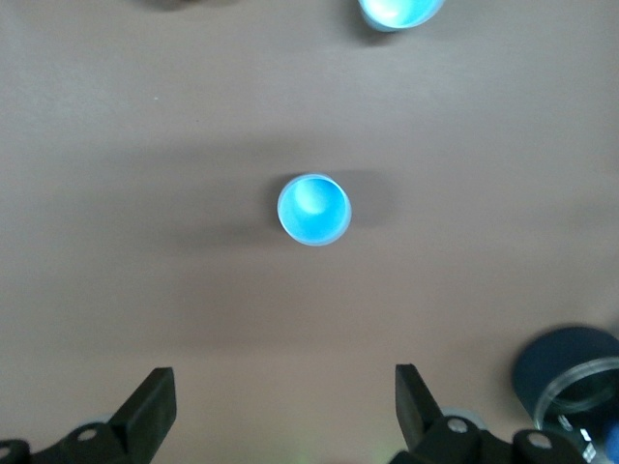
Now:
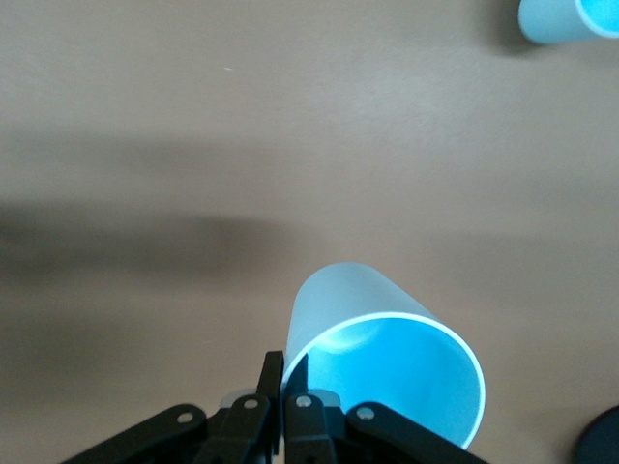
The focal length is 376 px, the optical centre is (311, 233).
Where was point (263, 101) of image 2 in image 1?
[188, 115]
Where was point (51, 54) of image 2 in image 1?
[47, 107]
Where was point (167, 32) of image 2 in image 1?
[114, 78]
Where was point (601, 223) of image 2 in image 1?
[485, 171]
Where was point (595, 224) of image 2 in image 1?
[480, 172]
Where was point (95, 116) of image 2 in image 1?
[81, 144]
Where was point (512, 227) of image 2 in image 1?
[404, 184]
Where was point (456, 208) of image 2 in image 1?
[353, 174]
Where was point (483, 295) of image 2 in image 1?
[393, 242]
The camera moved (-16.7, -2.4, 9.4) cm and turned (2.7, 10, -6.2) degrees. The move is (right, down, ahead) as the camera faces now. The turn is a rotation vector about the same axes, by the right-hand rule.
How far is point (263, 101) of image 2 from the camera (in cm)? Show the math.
Same point in image 1: (188, 115)
Lens distortion: small
With the camera's turn undone = (188, 115) rotated by (-2.7, -10, 6.2) degrees = (127, 109)
Shift in x = 127 - 263 = -136 px
Pixels from centre = 127 - 311 = -184 px
Depth = (focal length × move right - pixels from centre × move ahead) / shift = (376 × (-16.7) - (-184) × 9.4) / (-136) = (-6279.2 - (-1729.6)) / (-136) = -4549.6 / (-136) = 33.5 cm
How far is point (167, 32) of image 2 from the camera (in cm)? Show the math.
Same point in image 1: (114, 78)
Lens distortion: small
With the camera's turn undone = (114, 78) rotated by (-2.7, -10, 6.2) degrees = (46, 57)
Shift in x = 46 - 167 = -121 px
Pixels from centre = 46 - 311 = -265 px
Depth = (focal length × move right - pixels from centre × move ahead) / shift = (376 × (-16.7) - (-265) × 9.4) / (-121) = (-6279.2 - (-2491)) / (-121) = -3788.2 / (-121) = 31.3 cm
